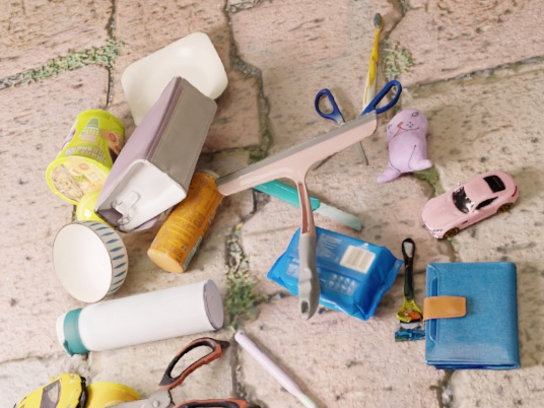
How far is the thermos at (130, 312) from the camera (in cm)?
124.0
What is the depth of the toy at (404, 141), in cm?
124.7
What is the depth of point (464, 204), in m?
1.15
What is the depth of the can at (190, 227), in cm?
130.0
